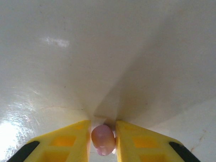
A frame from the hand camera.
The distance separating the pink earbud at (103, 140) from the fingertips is 1.0 centimeters.
